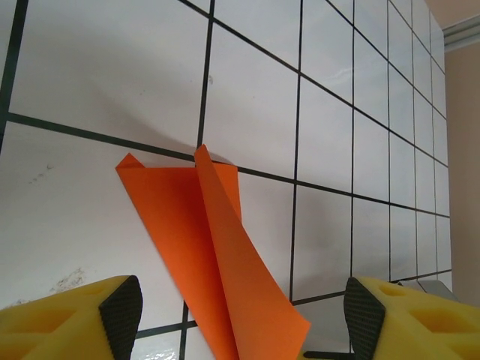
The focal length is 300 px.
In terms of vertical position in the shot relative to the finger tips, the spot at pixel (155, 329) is further down.
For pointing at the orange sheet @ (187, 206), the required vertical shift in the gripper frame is down.
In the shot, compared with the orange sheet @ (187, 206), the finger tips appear lower.
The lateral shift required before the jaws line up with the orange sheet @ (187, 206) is 33 millimeters to the left.
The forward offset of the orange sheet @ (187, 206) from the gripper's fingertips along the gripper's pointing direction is 85 millimeters.
